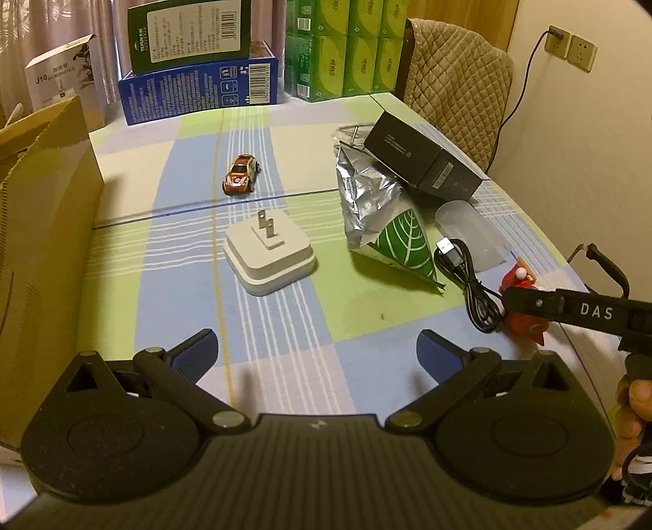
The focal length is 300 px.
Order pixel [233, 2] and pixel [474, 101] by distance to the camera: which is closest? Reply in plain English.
Pixel [233, 2] is nearer the lens.
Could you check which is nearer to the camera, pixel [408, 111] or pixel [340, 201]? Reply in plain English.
Pixel [340, 201] is closer.
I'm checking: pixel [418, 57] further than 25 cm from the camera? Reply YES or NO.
YES
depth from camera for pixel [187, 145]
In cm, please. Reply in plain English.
The camera is 38.3 cm from pixel [187, 145].
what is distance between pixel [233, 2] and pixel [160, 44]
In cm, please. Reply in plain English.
That's roughly 13.3 cm.
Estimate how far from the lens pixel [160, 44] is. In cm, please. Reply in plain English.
Estimated at 34.7 cm.
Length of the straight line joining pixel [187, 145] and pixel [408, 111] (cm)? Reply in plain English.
Approximately 41.6 cm.
